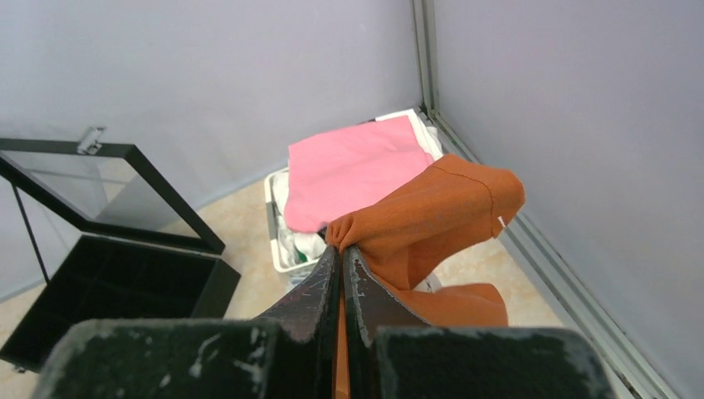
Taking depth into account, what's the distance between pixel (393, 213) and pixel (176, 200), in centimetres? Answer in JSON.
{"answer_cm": 45.6}

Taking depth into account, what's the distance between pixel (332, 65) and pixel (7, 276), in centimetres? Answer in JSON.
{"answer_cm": 83.0}

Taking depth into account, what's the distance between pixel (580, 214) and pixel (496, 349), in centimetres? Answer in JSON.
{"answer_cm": 54.5}

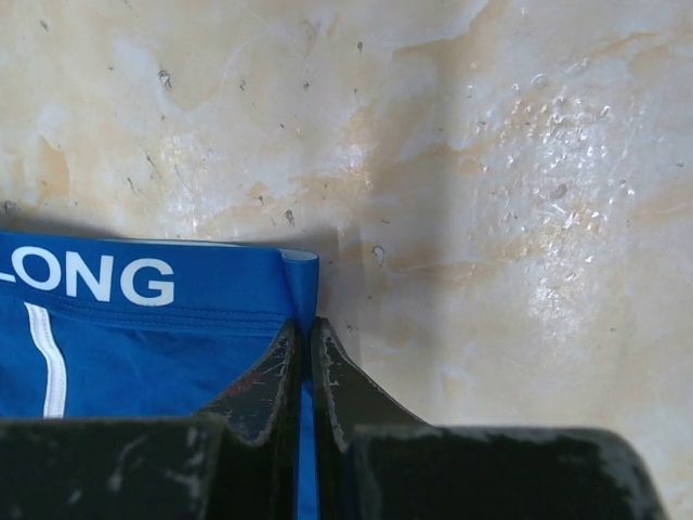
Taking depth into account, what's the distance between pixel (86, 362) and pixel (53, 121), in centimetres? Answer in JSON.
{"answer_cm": 9.0}

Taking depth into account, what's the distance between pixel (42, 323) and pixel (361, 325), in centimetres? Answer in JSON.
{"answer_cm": 12.4}

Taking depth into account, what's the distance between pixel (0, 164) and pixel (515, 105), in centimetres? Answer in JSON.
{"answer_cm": 17.5}

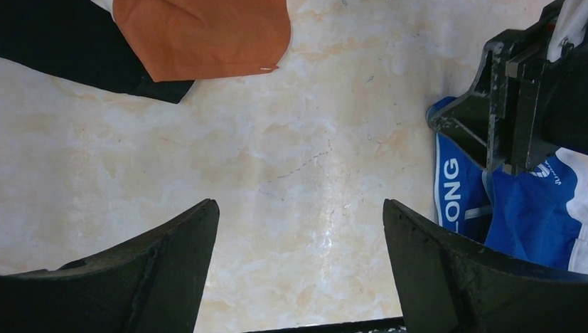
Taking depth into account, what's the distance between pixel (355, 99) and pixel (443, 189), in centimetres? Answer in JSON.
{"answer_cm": 12.7}

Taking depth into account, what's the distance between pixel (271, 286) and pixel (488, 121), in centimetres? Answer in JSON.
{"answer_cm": 21.9}

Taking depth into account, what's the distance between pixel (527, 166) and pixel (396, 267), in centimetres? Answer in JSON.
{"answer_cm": 13.7}

